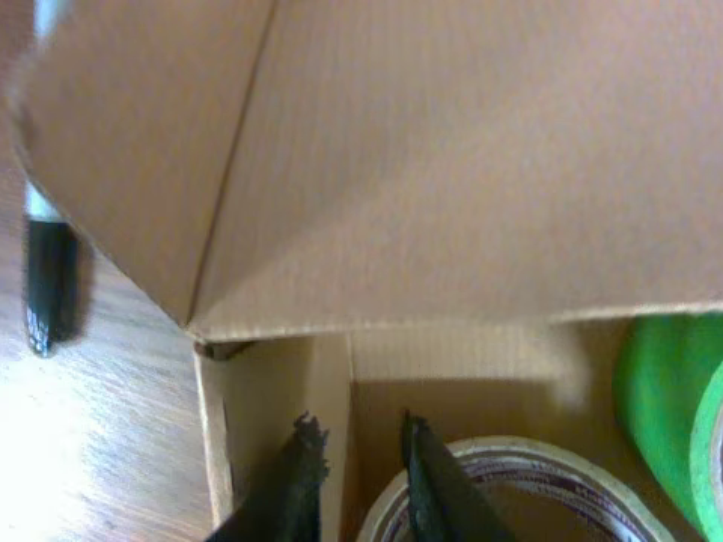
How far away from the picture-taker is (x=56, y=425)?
0.636 ft

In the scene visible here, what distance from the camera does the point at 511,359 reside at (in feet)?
0.55

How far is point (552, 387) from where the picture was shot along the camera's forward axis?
6.47 inches

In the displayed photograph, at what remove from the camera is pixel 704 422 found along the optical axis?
0.342 ft

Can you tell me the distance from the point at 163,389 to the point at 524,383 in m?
0.13

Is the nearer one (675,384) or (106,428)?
(675,384)

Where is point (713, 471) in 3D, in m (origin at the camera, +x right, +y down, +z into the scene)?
(0.077, 0.044, 0.105)

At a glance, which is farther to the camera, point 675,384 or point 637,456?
point 637,456

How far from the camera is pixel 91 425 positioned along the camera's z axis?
0.629 feet

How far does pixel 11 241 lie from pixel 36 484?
0.323 feet

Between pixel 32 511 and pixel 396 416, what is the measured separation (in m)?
0.16

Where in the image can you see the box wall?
[226, 437]

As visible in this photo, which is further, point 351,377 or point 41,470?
point 41,470

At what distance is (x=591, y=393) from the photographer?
16.1cm

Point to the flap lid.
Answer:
(491, 151)

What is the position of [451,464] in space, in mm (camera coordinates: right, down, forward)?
(14, 30, 75)

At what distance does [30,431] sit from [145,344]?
0.06 metres

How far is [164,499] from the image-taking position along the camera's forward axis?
0.19 meters

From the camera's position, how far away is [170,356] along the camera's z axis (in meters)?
0.18
